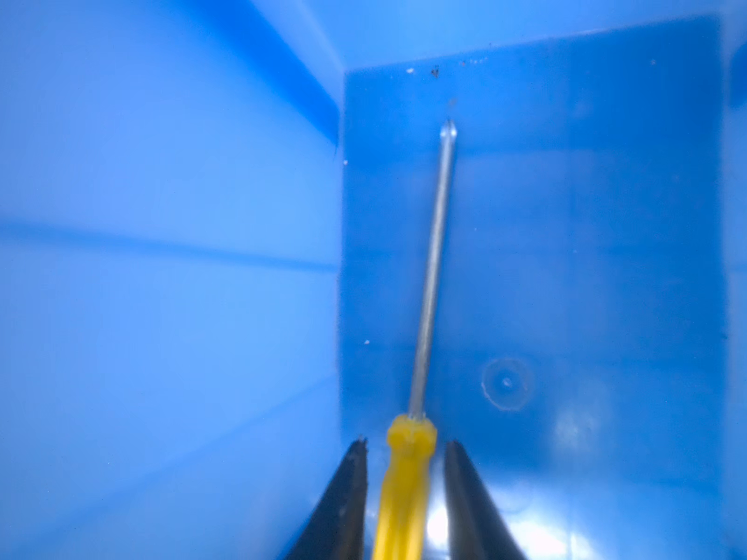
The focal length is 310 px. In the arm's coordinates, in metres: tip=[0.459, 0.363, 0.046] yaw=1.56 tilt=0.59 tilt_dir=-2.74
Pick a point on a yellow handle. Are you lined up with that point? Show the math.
Yellow handle: pixel (412, 436)
Going straight down, the gripper lands at: (414, 441)
Offset right in the picture ≈ -0.001 m
Offset up in the picture ≈ 0.001 m
Picture right, in the arm's axes = (cos(yaw), sin(yaw)) = (cos(1.56), sin(1.56)) = (0.011, 1.000)
Picture up, in the arm's axes = (-sin(yaw), cos(yaw)) = (-1.000, 0.011)
Move = offset right · picture right + offset up · picture up = -0.001 · (0.011, 1.000) + 0.001 · (-1.000, 0.011) = (-0.001, -0.001) m
New position = tip + move = (0.459, 0.363) + (-0.001, -0.001) = (0.458, 0.362) m
Distance to move = √((-0.001)² + (-0.001)²) = 0.001 m
Lined up (within 0.02 m)? 0.001 < 0.02, so yes
